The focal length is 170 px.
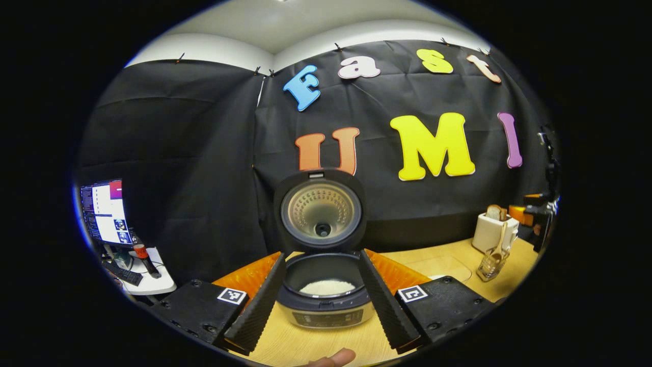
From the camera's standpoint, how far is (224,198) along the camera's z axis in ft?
2.316

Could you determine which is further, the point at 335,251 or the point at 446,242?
the point at 446,242

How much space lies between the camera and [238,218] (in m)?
0.742

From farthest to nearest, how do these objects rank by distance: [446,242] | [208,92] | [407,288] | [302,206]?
1. [208,92]
2. [446,242]
3. [302,206]
4. [407,288]

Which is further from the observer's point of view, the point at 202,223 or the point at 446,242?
the point at 202,223

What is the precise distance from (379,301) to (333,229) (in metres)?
0.310

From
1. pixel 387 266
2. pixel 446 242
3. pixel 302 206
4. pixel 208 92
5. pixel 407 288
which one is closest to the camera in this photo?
pixel 407 288

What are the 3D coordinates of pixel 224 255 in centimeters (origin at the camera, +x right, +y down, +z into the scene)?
(-53.1, 42.1, 65.6)

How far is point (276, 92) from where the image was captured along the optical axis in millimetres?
814

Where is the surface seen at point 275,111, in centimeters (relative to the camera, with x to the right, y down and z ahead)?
(-28.7, -48.2, 81.5)

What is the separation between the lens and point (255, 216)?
801 mm

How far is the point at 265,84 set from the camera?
0.844m

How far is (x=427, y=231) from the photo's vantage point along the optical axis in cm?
55.5

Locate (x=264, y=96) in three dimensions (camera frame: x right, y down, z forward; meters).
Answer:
(-0.387, -0.643, 0.840)

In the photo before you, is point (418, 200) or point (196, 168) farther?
point (196, 168)

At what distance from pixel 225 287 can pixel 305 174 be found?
0.279 m

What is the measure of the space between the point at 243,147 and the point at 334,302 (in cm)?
87.9

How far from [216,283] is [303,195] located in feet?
0.958

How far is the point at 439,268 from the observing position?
36.7 cm

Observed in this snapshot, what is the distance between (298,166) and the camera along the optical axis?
0.743 m

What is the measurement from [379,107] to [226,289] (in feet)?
2.429

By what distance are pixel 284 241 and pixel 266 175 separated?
1.343ft

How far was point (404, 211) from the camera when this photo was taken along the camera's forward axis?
0.579 meters
